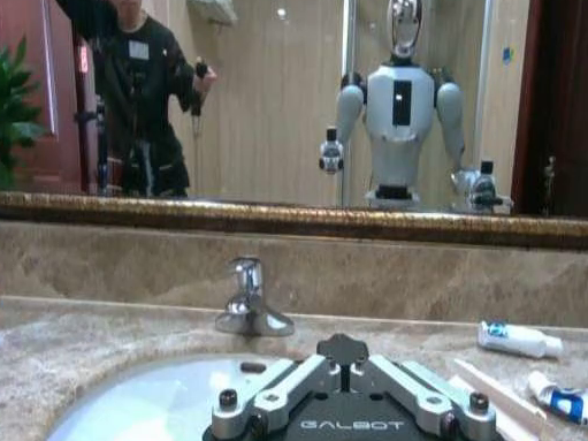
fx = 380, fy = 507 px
How far is the spot at pixel x=84, y=408 from where the picture was taken? Answer in cm. Answer in JSON.
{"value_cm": 58}
How far is the spot at pixel x=525, y=6 from where the picture was taken? Answer in cm. Answer in JSON.
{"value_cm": 171}
How far is the spot at pixel x=577, y=45 from where the picture was taken? Answer in cm. Answer in JSON.
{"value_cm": 145}
How far is the spot at pixel x=106, y=229 from where the picture was taken? Answer in cm. Answer in JSON.
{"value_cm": 79}
How far is the spot at pixel x=79, y=250 from where the picture was taken? Answer in cm. Answer in JSON.
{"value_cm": 80}
How far is the spot at pixel x=369, y=4 from where the picture was taken? Answer in cm. Answer in JSON.
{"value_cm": 254}
Where along the depth axis is the spot at pixel x=323, y=58, counting from the camera? Answer in cm. Answer in JSON.
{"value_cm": 258}
